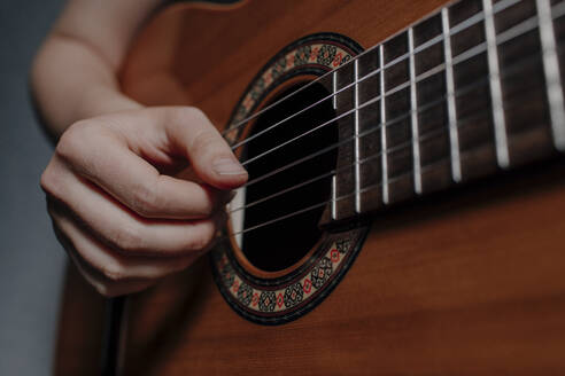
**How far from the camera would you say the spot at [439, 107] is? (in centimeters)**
20.4cm

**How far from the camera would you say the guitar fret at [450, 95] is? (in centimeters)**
20.1cm

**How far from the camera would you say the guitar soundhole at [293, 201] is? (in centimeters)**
29.2cm

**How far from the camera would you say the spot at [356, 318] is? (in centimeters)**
21.9cm

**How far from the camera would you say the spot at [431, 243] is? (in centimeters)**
20.4cm

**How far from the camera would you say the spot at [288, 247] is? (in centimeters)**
27.9cm

